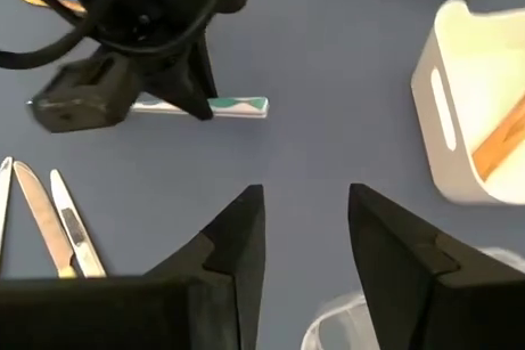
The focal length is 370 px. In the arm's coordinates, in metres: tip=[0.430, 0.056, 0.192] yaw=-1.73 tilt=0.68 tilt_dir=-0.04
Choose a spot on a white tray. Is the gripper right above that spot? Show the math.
White tray: at (489, 51)
Where the gripper would land: (307, 246)
Offset right in the image ≈ 0.155 m
Offset up in the image ≈ 0.155 m
Image right, in the arm's axes = (cos(yaw), sin(yaw)) = (cos(-1.73), sin(-1.73)) = (-0.159, -0.987)
Image up, in the arm's axes = (-sin(yaw), cos(yaw)) = (0.987, -0.159)
Move = offset right × image right + offset up × image up = 0.155 × (-0.159, -0.987) + 0.155 × (0.987, -0.159) = (0.128, -0.178) m
Goal = tip + move = (0.430, 0.056) + (0.128, -0.178) = (0.558, -0.122) m
Length of the move = √(0.128² + (-0.178)²) = 0.219 m
Lined up (within 0.02 m)? 0.219 ≥ 0.02, so no
